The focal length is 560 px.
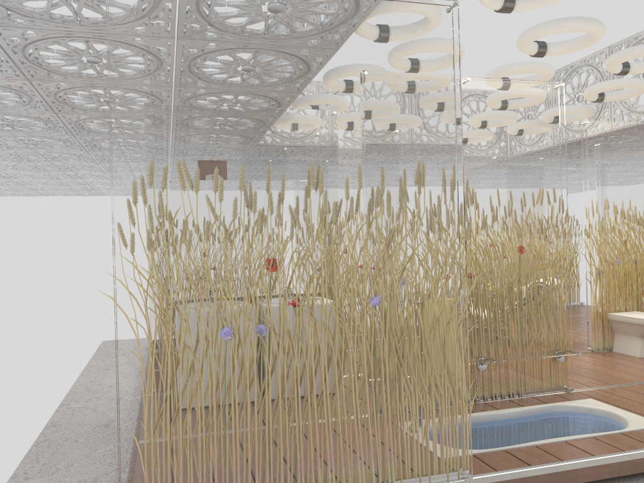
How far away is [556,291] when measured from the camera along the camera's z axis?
4.64m

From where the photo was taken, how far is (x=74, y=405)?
5.30m

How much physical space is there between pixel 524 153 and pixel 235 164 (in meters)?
2.83

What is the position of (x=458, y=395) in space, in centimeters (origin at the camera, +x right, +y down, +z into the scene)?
(73, 83, 300)

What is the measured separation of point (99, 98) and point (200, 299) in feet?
12.0

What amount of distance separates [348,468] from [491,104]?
10.1 feet

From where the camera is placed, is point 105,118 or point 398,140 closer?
point 398,140

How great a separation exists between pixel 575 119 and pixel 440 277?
632cm

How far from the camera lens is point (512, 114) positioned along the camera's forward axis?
455 centimetres

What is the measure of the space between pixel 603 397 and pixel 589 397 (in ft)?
0.36

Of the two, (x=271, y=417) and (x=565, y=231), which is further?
(x=565, y=231)

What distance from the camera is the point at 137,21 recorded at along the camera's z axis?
2.58 m

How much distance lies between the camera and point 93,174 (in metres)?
10.9

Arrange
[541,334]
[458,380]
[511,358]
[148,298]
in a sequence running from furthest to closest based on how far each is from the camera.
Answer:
1. [541,334]
2. [511,358]
3. [458,380]
4. [148,298]

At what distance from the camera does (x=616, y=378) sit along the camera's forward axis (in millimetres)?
5107

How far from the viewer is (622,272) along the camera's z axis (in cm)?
636

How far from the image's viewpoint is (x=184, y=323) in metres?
2.62

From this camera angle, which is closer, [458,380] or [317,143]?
[317,143]

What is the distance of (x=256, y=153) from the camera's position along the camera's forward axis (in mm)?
2719

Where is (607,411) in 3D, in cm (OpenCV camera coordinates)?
(213, 127, 417)

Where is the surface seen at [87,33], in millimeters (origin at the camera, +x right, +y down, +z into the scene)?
(-1603, -1422, 3805)

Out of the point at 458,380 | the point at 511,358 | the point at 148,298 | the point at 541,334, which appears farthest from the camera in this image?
the point at 541,334

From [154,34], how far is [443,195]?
164 cm
